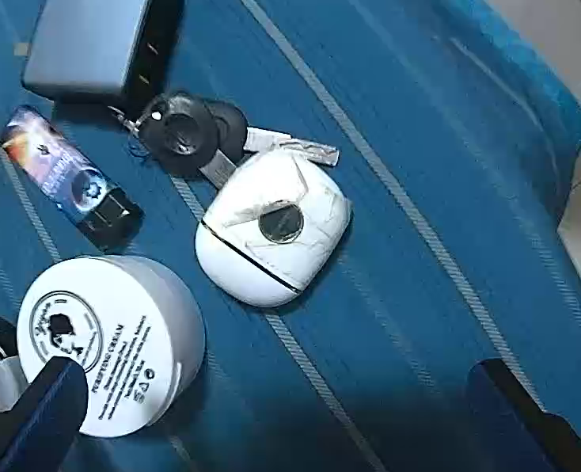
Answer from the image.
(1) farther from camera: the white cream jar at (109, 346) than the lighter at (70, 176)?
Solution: no
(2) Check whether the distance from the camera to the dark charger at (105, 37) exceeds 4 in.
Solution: yes
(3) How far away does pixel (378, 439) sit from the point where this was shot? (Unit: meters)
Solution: Roughly 0.181 m from the viewpoint.
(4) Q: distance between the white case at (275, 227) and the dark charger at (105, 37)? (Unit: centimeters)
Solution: My estimate is 10.0 cm.
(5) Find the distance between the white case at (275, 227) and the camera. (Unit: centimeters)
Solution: The camera is 16.7 cm from the white case at (275, 227).
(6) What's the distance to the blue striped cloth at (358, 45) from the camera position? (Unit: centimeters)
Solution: Its depth is about 18.5 cm.
